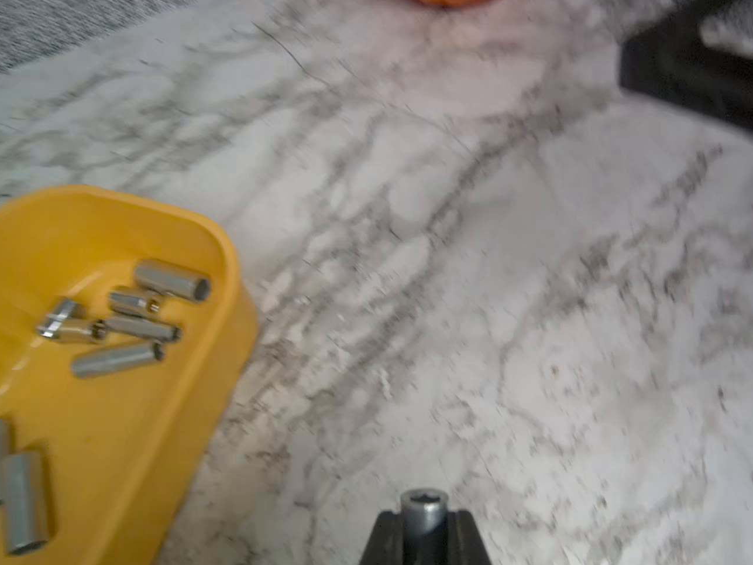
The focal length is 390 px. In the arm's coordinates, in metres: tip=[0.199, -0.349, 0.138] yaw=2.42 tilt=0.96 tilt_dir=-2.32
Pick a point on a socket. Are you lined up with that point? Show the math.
Socket: at (423, 506)
Going straight down, the gripper lands at: (410, 528)
Offset right in the image ≈ 0.001 m
Offset up in the image ≈ 0.003 m
Image right, in the arm's axes = (cos(yaw), sin(yaw)) = (cos(2.42), sin(2.42)) = (-0.751, 0.661)
Image up, in the arm's axes = (-sin(yaw), cos(yaw)) = (-0.661, -0.751)
Move = offset right × image right + offset up × image up = 0.001 × (-0.751, 0.661) + 0.003 × (-0.661, -0.751) = (-0.003, -0.002) m
New position = tip + move = (0.199, -0.349) + (-0.003, -0.002) = (0.196, -0.351) m
Length of the move = √((-0.003)² + (-0.002)²) = 0.004 m
Lined up (within 0.02 m)? 0.004 < 0.02, so yes
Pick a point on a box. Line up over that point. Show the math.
Box: at (55, 241)
Going straight down, the gripper lands at: (410, 528)
Offset right in the image ≈ -0.219 m
Offset up in the image ≈ 0.148 m
Image right, in the arm's axes = (cos(yaw), sin(yaw)) = (cos(2.42), sin(2.42)) = (-0.751, 0.661)
Image up, in the arm's axes = (-sin(yaw), cos(yaw)) = (-0.661, -0.751)
Move = offset right × image right + offset up × image up = -0.219 × (-0.751, 0.661) + 0.148 × (-0.661, -0.751) = (0.067, -0.256) m
New position = tip + move = (0.199, -0.349) + (0.067, -0.256) = (0.266, -0.605) m
Length of the move = √(0.067² + (-0.256)²) = 0.265 m
Lined up already (within 0.02 m)? 0.265 ≥ 0.02, so no
